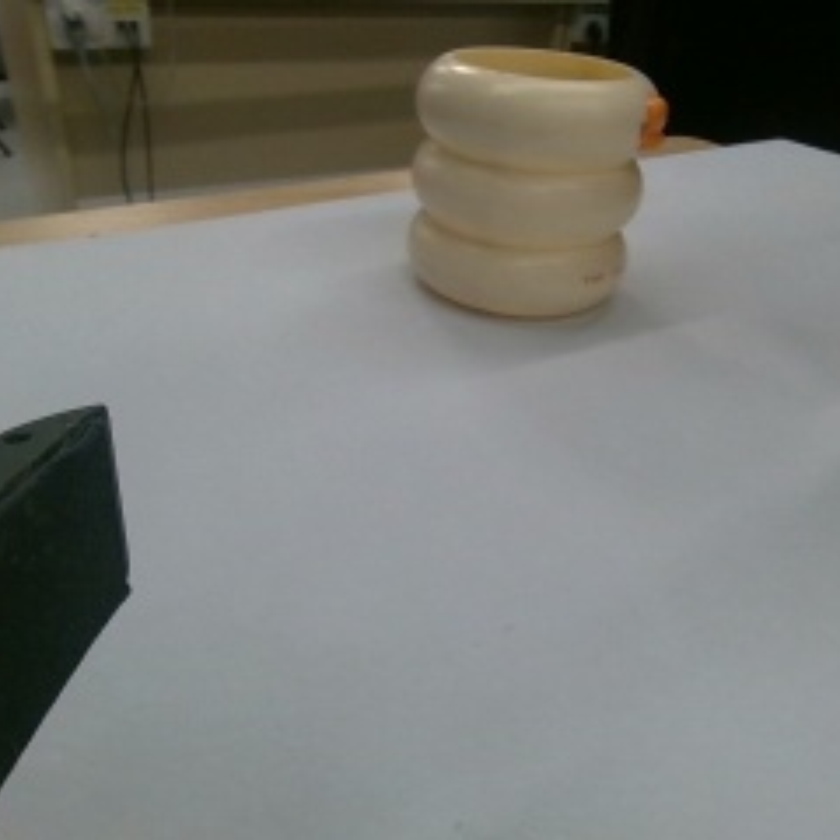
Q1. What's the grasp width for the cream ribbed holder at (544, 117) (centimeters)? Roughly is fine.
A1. 10 cm

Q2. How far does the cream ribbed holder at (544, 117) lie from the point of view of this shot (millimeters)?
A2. 287 mm

